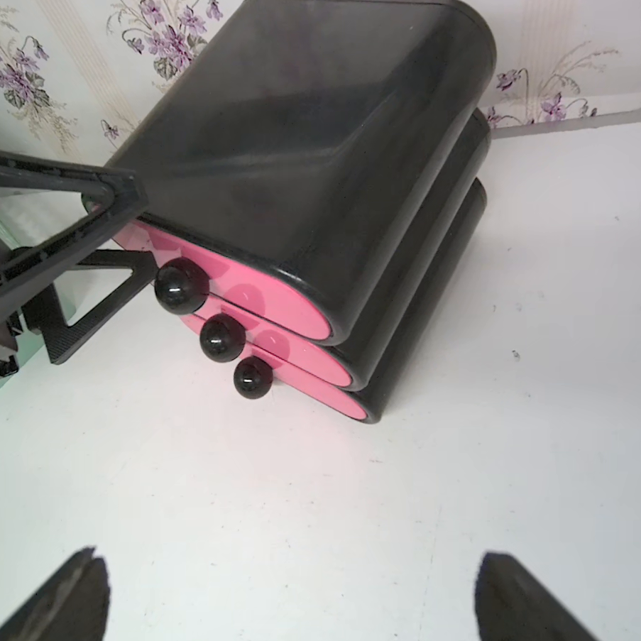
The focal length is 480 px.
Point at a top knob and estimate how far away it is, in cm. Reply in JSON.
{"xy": [178, 286], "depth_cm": 25.2}
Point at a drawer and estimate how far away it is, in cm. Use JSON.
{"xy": [319, 165], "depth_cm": 23.8}
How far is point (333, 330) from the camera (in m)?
0.228
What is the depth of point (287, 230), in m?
0.224
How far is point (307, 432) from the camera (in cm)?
36.6
